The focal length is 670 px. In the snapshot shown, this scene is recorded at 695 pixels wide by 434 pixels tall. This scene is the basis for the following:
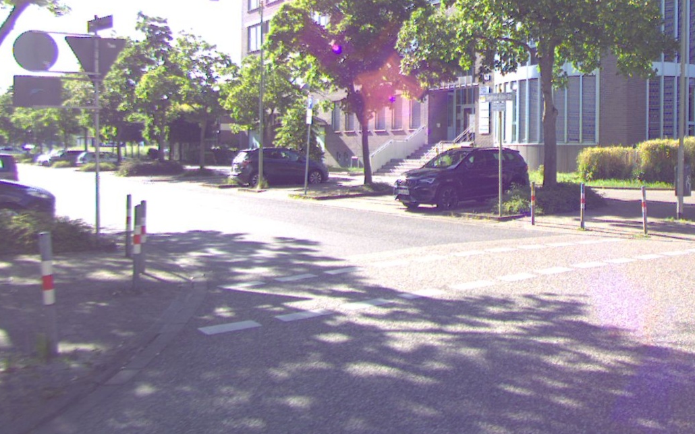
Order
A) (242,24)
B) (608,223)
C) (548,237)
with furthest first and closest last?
(242,24), (608,223), (548,237)

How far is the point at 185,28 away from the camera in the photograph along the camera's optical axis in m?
36.7

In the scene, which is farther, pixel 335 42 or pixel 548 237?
pixel 335 42

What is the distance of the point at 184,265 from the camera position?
31.3 ft

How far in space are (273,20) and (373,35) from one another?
4262 millimetres

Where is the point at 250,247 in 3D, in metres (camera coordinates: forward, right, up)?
(11.00, -1.48, -0.44)

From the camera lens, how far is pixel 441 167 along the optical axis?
1788 centimetres

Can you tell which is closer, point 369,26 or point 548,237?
point 548,237

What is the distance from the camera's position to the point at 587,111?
93.5ft

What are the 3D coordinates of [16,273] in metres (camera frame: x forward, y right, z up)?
(8.59, -3.79, -0.60)

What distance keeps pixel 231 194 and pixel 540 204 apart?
12348 mm

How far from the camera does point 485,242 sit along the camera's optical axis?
10.8m

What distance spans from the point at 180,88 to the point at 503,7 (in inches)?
948

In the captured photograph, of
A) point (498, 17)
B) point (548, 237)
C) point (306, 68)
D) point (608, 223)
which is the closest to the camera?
point (548, 237)

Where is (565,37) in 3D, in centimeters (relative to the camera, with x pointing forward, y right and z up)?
(1774, 608, 480)

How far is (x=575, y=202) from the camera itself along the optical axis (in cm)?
1608

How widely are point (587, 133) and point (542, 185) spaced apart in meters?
13.3

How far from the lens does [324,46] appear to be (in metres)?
23.7

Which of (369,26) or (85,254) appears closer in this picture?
(85,254)

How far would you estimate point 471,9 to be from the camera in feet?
49.1

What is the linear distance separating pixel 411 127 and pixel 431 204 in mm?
21690

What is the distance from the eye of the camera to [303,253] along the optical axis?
10.2 m

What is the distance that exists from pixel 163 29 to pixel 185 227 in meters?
32.5
